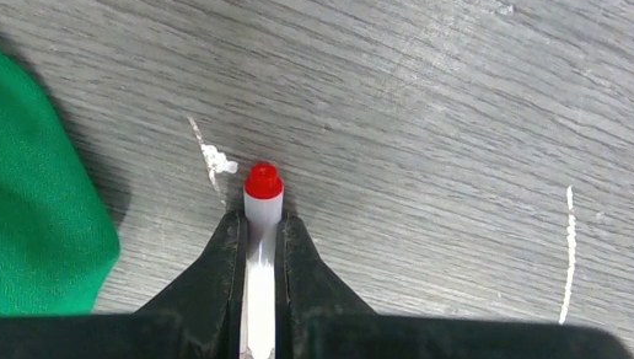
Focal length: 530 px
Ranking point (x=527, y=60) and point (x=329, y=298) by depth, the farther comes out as point (x=527, y=60).
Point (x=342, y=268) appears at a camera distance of 16 cm.
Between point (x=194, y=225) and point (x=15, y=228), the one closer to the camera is point (x=15, y=228).
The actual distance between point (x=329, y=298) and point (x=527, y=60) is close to 8 cm.
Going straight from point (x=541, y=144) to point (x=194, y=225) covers 9 cm.
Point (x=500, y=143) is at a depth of 14 cm.
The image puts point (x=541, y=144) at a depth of 14 cm.
